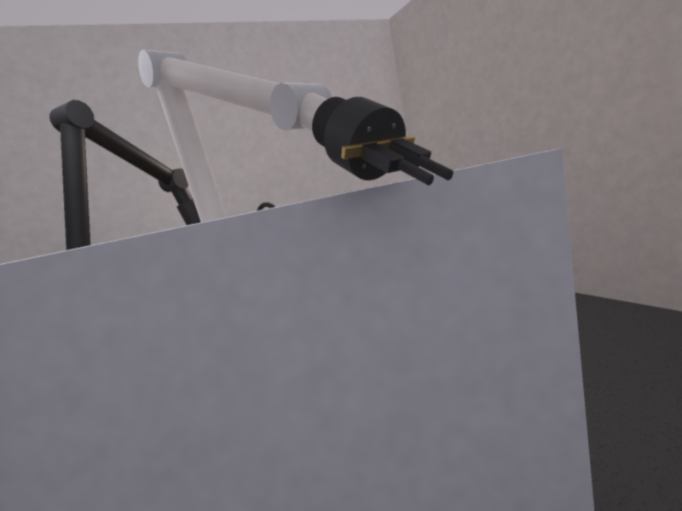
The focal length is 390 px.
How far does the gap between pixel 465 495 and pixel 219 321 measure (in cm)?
44.8

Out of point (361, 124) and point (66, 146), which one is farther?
point (66, 146)

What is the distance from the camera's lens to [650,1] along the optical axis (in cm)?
199.8

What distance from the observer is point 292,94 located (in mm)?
486

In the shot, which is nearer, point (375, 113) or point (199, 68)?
point (375, 113)

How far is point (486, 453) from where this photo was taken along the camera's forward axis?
585mm

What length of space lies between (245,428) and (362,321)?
199mm

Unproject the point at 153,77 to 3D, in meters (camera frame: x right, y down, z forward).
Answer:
(-0.310, -0.294, 0.653)

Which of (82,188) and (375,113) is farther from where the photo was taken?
(82,188)

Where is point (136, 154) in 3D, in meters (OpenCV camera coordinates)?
(-0.529, -0.262, 1.023)

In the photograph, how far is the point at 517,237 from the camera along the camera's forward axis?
54.7cm

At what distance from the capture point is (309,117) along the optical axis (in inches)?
18.85

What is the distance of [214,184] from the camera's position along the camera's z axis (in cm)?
69.5

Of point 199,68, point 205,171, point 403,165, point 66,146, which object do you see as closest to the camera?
point 403,165

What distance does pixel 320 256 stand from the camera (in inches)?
19.14

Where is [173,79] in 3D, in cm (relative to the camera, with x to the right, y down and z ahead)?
(-27.3, -28.6, 64.2)

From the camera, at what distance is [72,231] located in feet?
2.799

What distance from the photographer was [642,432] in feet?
4.652

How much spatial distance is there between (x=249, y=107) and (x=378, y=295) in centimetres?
32.5

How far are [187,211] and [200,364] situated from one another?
0.798 meters

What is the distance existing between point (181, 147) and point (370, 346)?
0.462 meters

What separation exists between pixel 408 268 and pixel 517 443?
0.330m

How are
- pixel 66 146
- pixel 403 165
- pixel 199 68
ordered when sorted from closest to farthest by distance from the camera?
pixel 403 165
pixel 199 68
pixel 66 146
